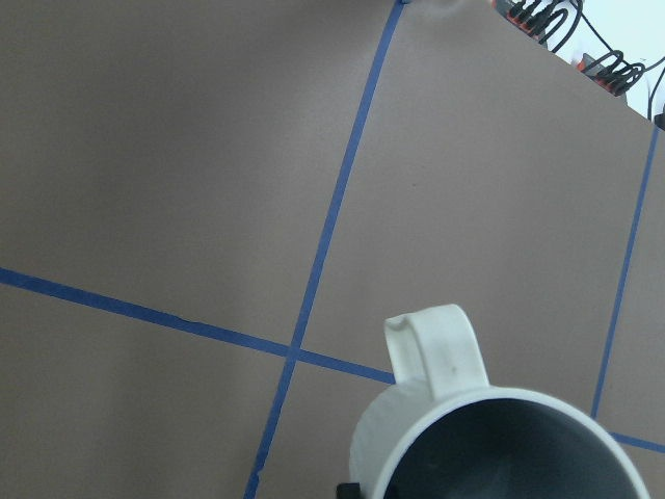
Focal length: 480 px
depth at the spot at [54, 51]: 35 cm
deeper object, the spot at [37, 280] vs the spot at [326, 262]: the spot at [326, 262]
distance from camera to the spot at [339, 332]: 44 cm
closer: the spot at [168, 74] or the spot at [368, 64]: the spot at [168, 74]
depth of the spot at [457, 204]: 50 cm
